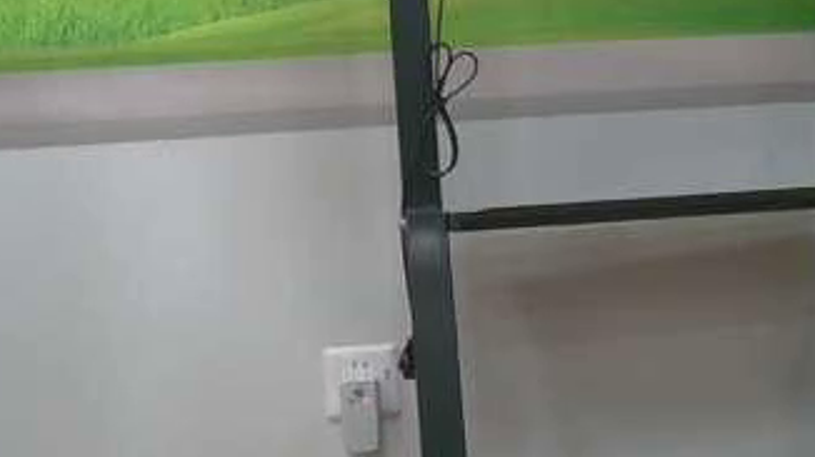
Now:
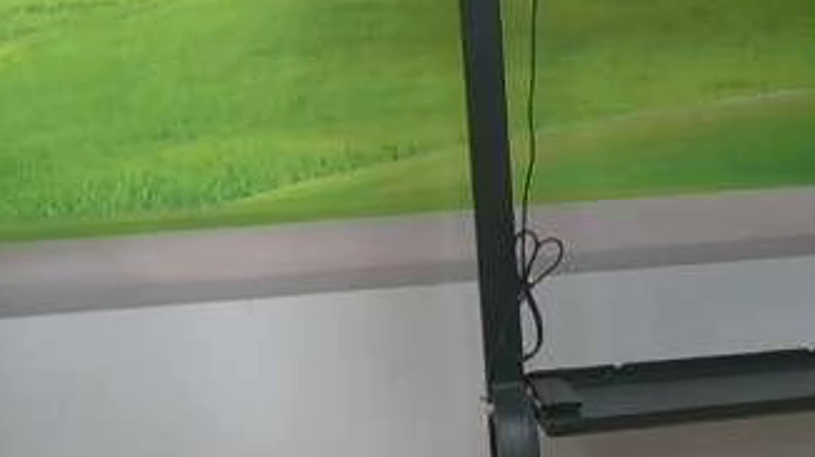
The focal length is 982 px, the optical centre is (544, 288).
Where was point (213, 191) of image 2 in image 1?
[130, 27]
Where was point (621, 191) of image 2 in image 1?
[546, 36]
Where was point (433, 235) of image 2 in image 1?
[354, 78]
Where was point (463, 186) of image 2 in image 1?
[384, 23]
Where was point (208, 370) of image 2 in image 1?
[124, 213]
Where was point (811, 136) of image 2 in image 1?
out of view
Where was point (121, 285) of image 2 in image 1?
[34, 124]
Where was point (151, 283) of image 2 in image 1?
[65, 122]
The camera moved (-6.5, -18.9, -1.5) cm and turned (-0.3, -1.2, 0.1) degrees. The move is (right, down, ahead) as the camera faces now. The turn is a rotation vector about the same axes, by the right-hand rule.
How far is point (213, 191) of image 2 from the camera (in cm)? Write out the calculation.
Same point in image 1: (130, 27)
Lens distortion: small
Corrected for the turn = (130, 27) rotated by (0.3, 1.2, -0.1) degrees = (153, 24)
Parallax in y = 24 − 191 = -167 px
Pixels from centre = 24 − 288 = -264 px
Depth = (focal length × move down − pixels from centre × move ahead) / parallax = (982 × (-18.9) − (-264) × (-1.5)) / (-167) = (-18559.8 − 396) / (-167) = -18955.8 / (-167) = 113.5 cm
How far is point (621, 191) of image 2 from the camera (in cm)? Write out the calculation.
Same point in image 1: (546, 36)
Lens distortion: small
Corrected for the turn = (546, 36) rotated by (0.3, 1.2, -0.1) degrees = (566, 30)
Parallax in y = 30 − 191 = -161 px
Pixels from centre = 30 − 288 = -258 px
Depth = (focal length × move down − pixels from centre × move ahead) / parallax = (982 × (-18.9) − (-258) × (-1.5)) / (-161) = (-18559.8 − 387) / (-161) = -18946.8 / (-161) = 117.7 cm
